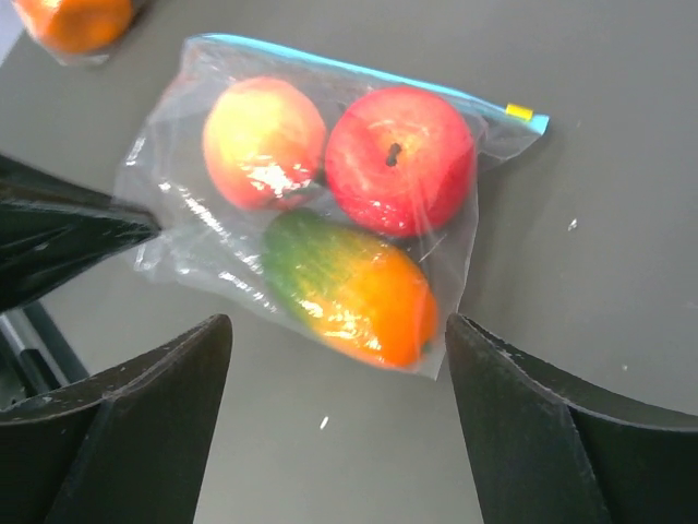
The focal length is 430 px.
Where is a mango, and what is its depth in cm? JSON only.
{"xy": [349, 286], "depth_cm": 20.2}
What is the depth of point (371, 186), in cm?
20.5
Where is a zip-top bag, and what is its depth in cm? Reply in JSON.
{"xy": [316, 203], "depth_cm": 22.8}
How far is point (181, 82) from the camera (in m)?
0.36
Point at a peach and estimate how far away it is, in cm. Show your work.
Position in the image: (264, 141)
Opposite edges: (263, 76), (263, 207)
Span in the image = 207 - 76 = 131 px
Physical span ≈ 7.4 cm
Distance from the camera = focal length · physical span / span in the image = 430 · 7.4 / 131 = 24.3 cm
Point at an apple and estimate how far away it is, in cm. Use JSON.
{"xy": [399, 159], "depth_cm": 20.3}
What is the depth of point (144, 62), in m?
0.39
